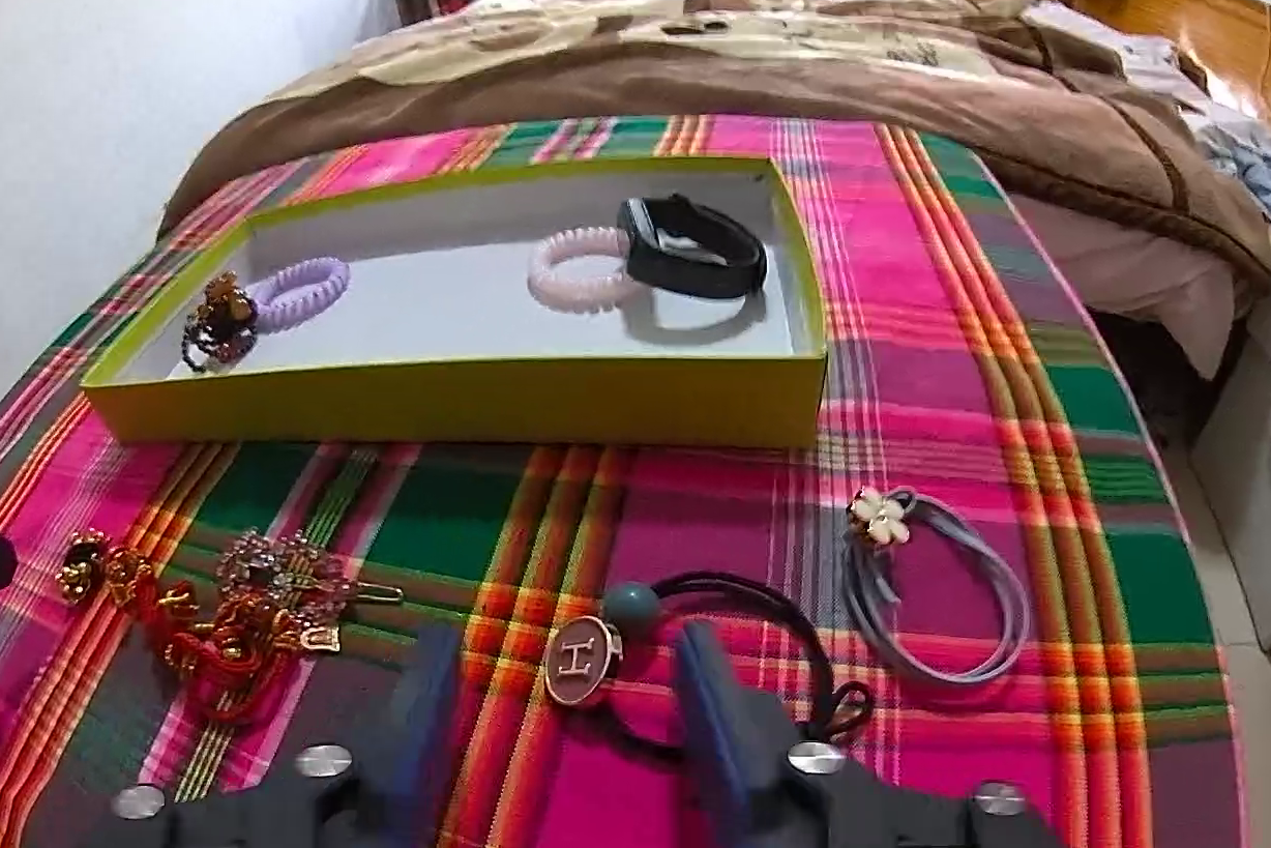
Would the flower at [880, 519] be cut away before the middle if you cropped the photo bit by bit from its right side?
Yes.

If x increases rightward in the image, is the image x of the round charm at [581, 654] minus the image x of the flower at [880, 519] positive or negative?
Negative.

